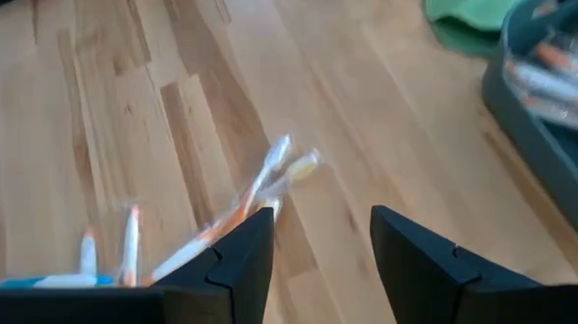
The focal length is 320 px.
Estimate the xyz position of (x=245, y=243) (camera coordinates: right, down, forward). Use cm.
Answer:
(-1.0, 1.9, 7.6)

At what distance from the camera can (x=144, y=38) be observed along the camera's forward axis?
1.201 ft

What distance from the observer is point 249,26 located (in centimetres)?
35.2

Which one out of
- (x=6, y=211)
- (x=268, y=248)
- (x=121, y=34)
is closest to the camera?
(x=268, y=248)

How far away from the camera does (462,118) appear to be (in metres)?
0.28

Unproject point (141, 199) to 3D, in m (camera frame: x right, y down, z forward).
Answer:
(-0.139, 0.035, 0.300)

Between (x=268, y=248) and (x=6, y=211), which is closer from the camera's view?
(x=268, y=248)

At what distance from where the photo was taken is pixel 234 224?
0.898 ft

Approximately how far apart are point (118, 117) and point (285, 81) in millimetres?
179

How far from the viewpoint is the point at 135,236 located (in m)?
0.29

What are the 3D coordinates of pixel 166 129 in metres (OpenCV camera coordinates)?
(-0.123, -0.033, 0.322)

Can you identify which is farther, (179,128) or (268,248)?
(179,128)

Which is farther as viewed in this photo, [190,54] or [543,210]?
[190,54]

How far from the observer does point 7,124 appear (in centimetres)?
35.3

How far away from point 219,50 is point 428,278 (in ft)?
1.09

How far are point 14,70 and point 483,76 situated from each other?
20.08 inches

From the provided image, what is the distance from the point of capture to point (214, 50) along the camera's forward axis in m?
0.35

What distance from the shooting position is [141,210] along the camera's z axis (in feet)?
0.97

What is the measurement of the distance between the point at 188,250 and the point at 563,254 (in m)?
0.30

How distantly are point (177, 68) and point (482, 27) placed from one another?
0.31 m

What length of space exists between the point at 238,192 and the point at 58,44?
300 millimetres

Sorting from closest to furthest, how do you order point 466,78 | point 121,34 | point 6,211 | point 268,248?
1. point 268,248
2. point 466,78
3. point 6,211
4. point 121,34

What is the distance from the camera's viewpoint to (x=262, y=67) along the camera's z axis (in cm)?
33.1
